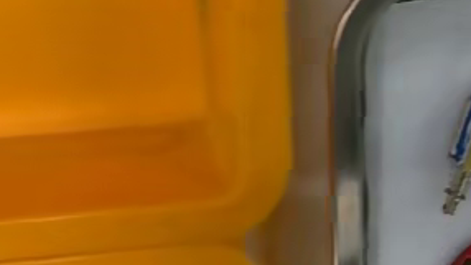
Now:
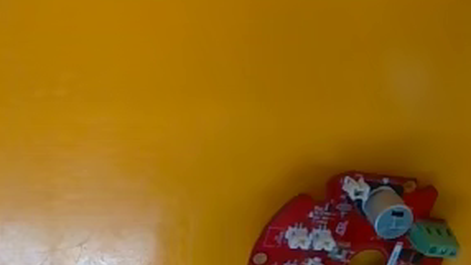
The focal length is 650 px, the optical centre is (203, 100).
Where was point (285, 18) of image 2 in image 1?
out of view
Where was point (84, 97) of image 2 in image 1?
out of view
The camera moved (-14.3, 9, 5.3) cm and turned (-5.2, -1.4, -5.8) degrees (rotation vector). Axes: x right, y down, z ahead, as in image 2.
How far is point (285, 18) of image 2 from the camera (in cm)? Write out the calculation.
Match in image 1: out of view, so can't triangulate
Depth ≈ 24.9 cm
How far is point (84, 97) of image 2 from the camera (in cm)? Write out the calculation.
Match in image 1: out of view, so can't triangulate
Depth ≈ 26.0 cm
